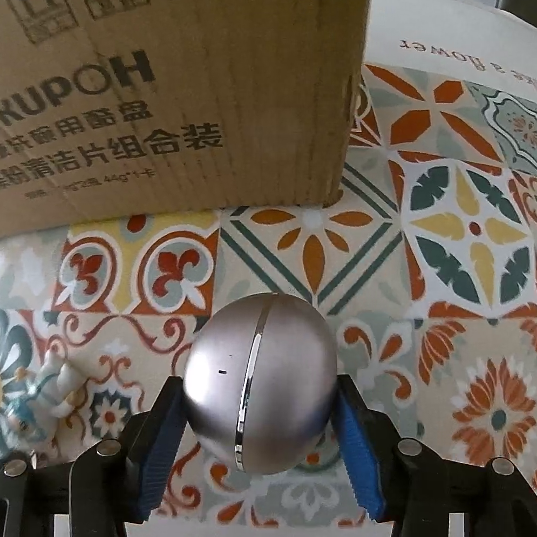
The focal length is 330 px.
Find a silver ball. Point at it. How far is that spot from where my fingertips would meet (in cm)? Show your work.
Where the fingertips would meet: pixel (261, 390), depth ≈ 12.9 cm
Silver ball: pixel (260, 374), depth ≈ 9.7 cm
Forward = object depth - fingertip depth = 9.7 - 12.9 = -3.2 cm
Right of the fingertips ≈ 0.0 cm
Down from the fingertips ≈ -1.4 cm
Straight-line distance = √(forward² + right² + down²) = √((-3.2)² + 0.0² + (-1.4)²) = 3.5 cm
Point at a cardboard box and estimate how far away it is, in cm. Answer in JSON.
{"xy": [80, 75], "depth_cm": 7.3}
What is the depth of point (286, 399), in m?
0.10
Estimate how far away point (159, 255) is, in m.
0.16
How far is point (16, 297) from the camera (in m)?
0.16
